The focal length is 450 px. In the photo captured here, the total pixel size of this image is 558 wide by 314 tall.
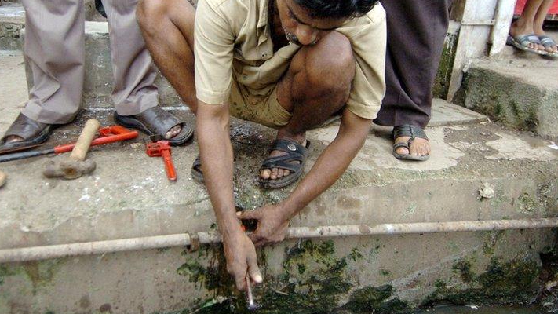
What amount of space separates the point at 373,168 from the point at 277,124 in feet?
1.45

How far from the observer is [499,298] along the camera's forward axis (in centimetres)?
228

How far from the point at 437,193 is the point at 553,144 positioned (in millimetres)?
855

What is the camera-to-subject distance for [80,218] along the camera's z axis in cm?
154

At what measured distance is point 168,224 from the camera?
5.40 feet

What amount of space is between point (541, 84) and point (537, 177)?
0.67m

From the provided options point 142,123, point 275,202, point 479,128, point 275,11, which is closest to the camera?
point 275,11

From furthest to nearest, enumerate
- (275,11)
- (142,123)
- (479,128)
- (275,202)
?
(479,128) > (142,123) > (275,202) > (275,11)

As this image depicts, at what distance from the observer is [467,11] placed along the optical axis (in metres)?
2.76

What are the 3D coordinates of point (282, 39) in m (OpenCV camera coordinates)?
(0.01, -0.42, 1.61)

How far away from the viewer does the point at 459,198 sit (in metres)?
1.99

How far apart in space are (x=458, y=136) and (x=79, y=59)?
189cm

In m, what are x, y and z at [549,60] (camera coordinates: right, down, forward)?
(1.72, -0.62, 2.99)

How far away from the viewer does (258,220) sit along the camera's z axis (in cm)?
158

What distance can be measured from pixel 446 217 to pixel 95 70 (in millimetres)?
1835

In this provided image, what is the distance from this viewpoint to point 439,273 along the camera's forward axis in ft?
7.01

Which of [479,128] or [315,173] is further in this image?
[479,128]

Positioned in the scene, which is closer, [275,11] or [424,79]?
[275,11]

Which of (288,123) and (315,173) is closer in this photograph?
(315,173)

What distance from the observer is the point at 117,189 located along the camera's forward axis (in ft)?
5.43

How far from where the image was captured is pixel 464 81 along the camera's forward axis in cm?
289

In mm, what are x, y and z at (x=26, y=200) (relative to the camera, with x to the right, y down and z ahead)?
(-893, 154, 1550)

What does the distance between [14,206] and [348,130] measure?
120 cm
